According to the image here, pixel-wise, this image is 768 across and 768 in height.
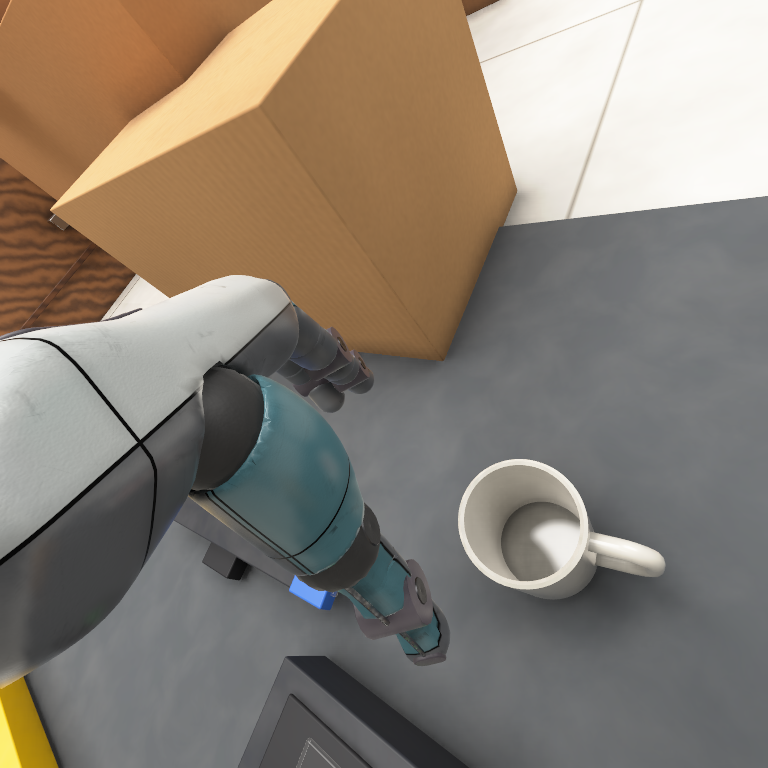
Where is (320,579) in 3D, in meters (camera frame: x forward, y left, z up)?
(0.119, 0.019, -0.058)

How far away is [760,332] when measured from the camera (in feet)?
1.007

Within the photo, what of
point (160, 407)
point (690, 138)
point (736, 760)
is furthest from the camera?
point (690, 138)

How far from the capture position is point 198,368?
0.295ft

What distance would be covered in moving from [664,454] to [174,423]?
33.7cm

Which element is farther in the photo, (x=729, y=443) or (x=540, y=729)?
(x=729, y=443)

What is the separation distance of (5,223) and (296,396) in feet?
4.390

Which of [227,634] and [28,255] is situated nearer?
[227,634]

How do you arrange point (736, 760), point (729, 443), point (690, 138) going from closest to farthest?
point (736, 760), point (729, 443), point (690, 138)

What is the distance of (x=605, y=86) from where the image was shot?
1.839 feet

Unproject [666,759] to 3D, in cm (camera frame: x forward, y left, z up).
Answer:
(22.5, -15.9, -21.2)

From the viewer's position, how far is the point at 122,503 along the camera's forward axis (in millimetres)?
66

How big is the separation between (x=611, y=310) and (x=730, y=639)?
262mm

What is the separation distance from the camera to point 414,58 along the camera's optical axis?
13.44 inches

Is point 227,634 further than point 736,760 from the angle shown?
Yes

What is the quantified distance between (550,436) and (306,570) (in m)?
0.287

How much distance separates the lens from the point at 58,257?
108.3 cm

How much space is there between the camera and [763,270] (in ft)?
1.076

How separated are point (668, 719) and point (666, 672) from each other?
2.3 centimetres

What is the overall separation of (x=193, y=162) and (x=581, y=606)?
437 millimetres

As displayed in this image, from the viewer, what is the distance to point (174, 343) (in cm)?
8.8

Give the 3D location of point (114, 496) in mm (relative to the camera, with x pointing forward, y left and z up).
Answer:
(65, 44, -18)

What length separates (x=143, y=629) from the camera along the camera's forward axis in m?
0.472
